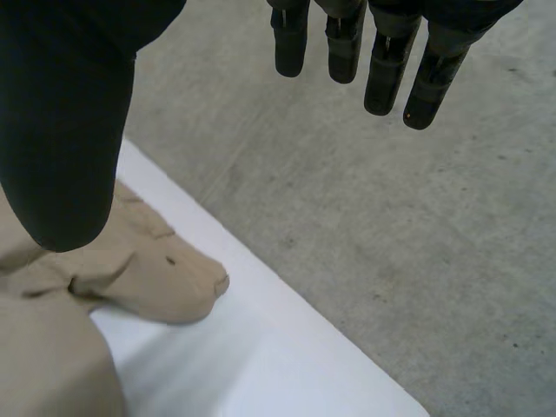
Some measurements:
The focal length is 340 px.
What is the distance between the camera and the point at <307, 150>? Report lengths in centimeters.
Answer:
69.1 cm
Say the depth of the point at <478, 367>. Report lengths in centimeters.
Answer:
64.1 cm
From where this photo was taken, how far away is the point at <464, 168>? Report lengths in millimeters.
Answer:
611 mm
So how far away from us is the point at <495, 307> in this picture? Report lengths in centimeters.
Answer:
62.1 cm
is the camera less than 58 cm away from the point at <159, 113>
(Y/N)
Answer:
N
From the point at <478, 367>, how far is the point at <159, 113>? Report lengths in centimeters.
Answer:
84.1 cm
